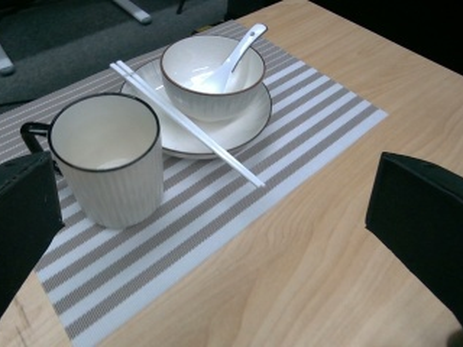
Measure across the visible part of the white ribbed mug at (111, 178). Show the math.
Physical span ≈ 12.1 cm
Endpoints: (78, 100), (132, 225)
Apparent span = √((132 − 78)² + (225 − 100)²) = 136 px
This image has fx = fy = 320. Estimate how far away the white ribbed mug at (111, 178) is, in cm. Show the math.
Depth = focal length × physical span / apparent span = 320 × 12.1 / 136 = 28.5 cm
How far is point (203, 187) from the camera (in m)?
0.337
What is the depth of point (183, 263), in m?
0.287
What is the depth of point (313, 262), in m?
0.293
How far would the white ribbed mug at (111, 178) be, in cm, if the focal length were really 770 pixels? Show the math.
Depth = focal length × physical span / apparent span = 770 × 12.1 / 136 = 68.5 cm
